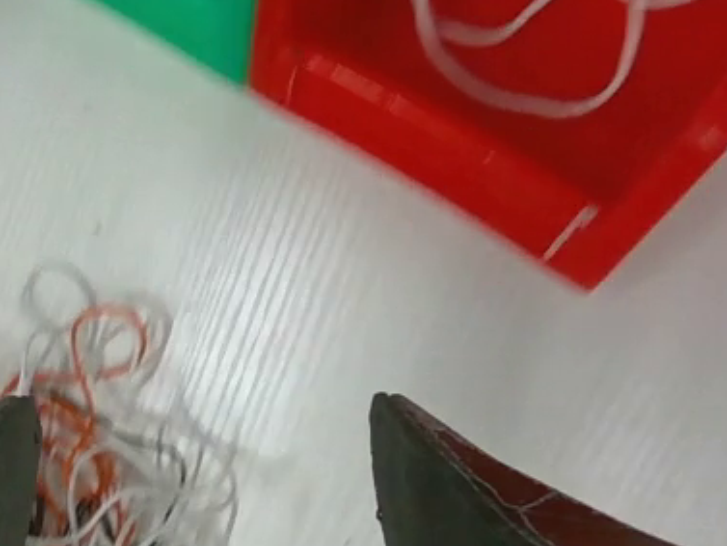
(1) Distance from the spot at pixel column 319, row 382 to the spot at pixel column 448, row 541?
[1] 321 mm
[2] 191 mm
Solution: 2
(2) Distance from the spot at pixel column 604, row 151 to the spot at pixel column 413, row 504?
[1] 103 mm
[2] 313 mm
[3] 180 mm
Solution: 3
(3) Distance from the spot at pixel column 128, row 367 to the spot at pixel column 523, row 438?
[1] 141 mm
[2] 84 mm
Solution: 1
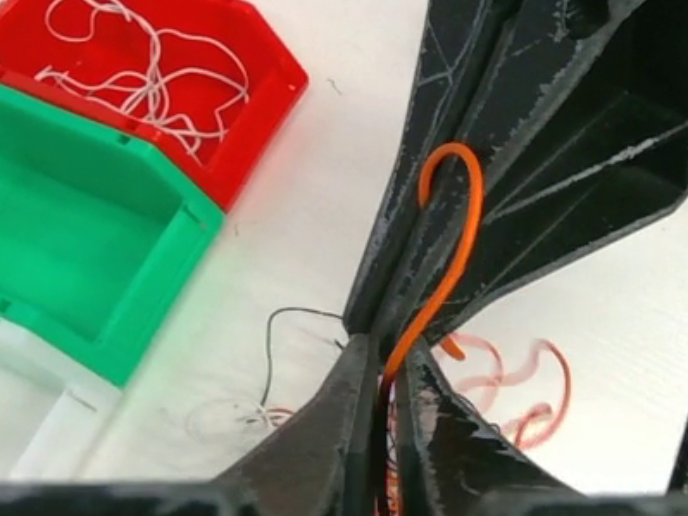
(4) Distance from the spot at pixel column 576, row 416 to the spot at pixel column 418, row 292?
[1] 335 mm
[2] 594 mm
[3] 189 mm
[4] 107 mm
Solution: 1
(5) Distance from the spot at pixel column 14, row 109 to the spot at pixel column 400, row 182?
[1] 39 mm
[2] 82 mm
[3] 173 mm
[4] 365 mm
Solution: 4
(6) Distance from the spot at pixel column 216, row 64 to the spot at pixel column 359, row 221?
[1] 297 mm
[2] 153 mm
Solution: 2
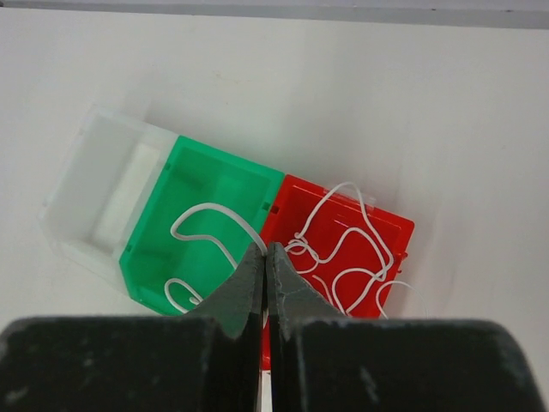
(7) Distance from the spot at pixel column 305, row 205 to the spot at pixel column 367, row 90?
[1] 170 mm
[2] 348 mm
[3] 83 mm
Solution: 1
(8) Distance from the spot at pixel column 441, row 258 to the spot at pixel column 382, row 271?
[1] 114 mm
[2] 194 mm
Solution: 1
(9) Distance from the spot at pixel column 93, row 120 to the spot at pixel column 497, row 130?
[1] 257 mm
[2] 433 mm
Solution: 2
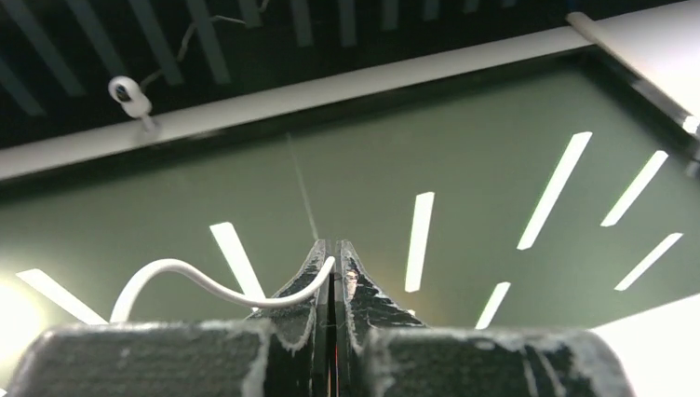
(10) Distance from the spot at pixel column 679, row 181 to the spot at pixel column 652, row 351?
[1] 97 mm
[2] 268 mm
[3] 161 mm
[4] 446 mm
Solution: 4
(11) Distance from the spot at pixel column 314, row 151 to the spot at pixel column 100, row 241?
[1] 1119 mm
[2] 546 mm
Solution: 2
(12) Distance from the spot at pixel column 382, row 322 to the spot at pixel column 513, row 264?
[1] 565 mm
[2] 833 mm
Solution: 2
